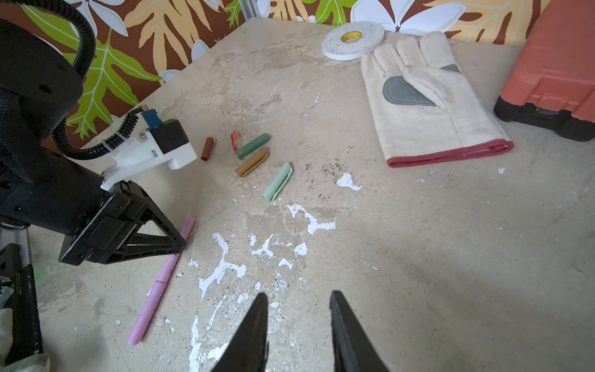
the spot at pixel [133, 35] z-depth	0.501 m
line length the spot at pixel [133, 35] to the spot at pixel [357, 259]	0.673 m
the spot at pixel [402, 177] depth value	0.251 m
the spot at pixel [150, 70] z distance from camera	0.553 m
